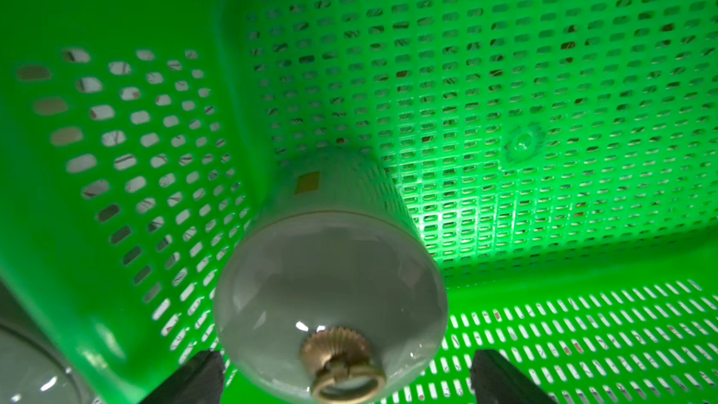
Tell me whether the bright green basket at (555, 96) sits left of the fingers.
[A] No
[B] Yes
A

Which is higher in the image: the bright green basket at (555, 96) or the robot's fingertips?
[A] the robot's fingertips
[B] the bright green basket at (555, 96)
B

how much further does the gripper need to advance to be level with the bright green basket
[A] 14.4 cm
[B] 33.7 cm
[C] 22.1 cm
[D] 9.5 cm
D

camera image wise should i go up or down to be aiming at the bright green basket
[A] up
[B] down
A

